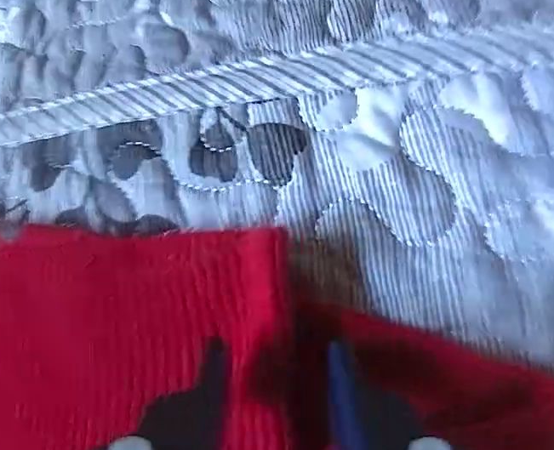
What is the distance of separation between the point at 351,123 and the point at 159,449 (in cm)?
10.3

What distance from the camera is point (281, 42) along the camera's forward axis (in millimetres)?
162

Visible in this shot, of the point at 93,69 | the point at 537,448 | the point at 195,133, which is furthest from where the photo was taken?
the point at 93,69

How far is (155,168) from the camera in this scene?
0.163m

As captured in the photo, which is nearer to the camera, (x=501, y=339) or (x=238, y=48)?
(x=501, y=339)

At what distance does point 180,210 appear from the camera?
0.156 m

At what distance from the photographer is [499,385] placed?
107mm

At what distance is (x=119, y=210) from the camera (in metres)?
0.163

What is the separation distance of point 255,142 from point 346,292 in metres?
0.053

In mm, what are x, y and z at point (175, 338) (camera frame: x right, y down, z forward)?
(-26, 29, 130)

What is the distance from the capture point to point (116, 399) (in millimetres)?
128

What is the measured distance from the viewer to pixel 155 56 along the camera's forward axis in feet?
0.580

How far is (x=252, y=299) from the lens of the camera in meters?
0.128

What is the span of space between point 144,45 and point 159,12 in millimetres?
15

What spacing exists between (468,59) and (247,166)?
0.073 metres

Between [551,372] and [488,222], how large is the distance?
0.041 m

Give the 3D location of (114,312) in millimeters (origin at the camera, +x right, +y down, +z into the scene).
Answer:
(-45, 24, 138)

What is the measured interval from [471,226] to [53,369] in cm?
12.1

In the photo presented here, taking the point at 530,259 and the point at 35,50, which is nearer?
the point at 530,259

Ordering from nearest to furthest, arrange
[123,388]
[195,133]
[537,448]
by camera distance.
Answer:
[537,448]
[123,388]
[195,133]

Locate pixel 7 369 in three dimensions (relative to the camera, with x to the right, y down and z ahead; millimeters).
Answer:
(-81, 43, 138)

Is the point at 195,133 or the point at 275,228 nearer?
the point at 275,228

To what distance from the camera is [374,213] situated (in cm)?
13.7
